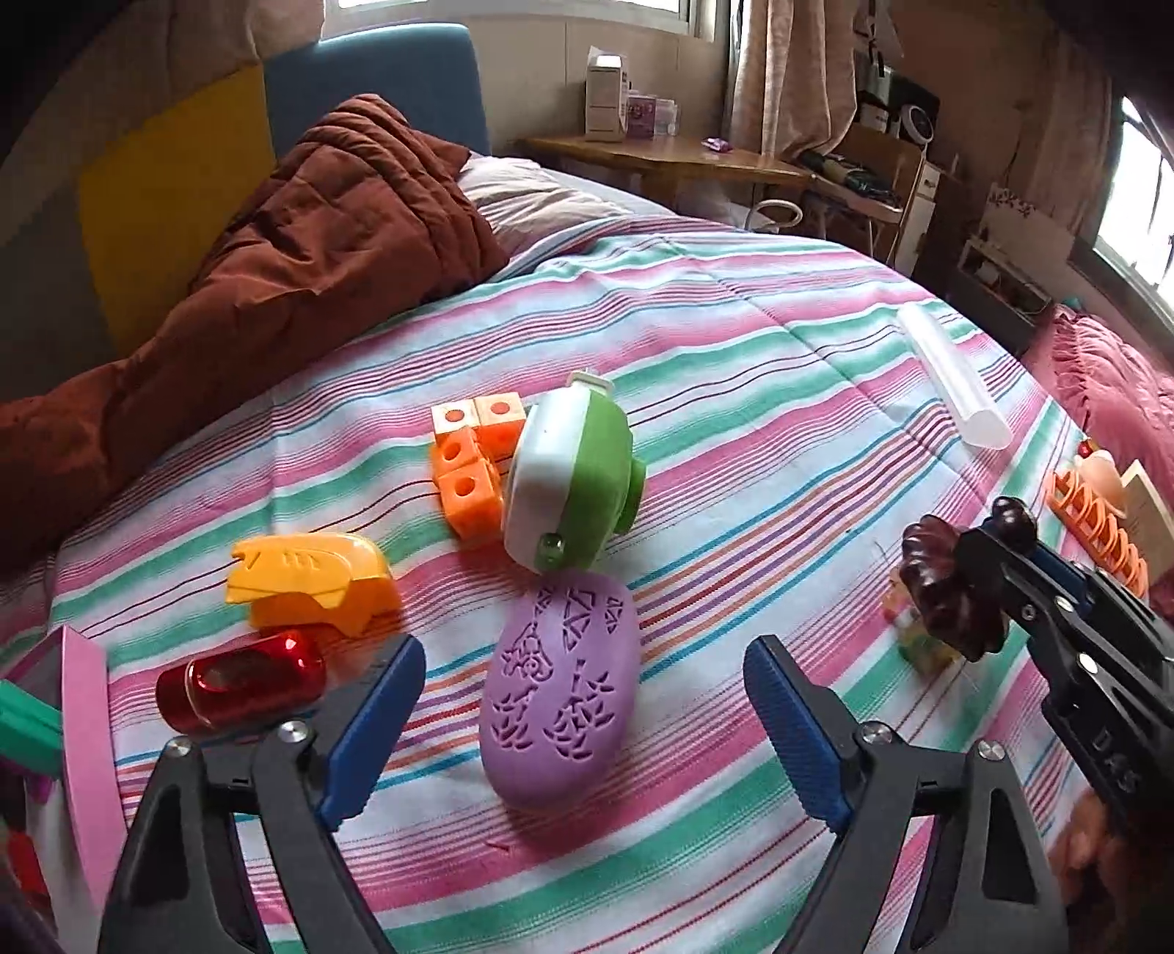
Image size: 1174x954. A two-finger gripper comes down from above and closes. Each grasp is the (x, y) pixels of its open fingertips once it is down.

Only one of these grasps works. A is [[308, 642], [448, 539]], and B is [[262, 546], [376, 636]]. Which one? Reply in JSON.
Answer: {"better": "B", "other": "slips"}

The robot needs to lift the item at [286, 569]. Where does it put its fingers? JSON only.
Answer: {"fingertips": [[357, 670], [360, 522]]}

